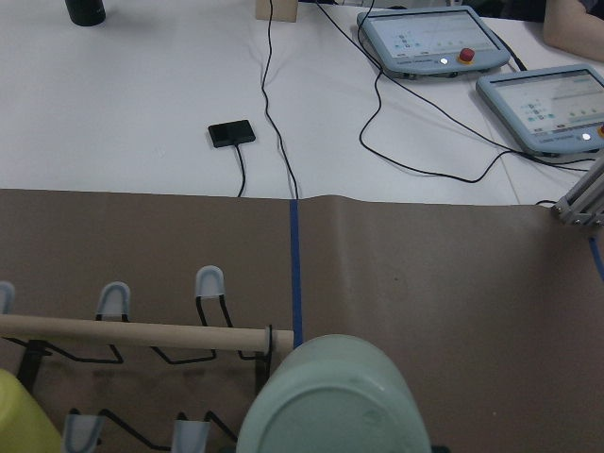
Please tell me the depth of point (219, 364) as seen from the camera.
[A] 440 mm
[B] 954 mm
A
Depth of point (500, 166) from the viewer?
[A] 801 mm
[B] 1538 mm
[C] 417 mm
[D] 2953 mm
A
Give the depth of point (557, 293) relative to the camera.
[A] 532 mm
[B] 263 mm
A
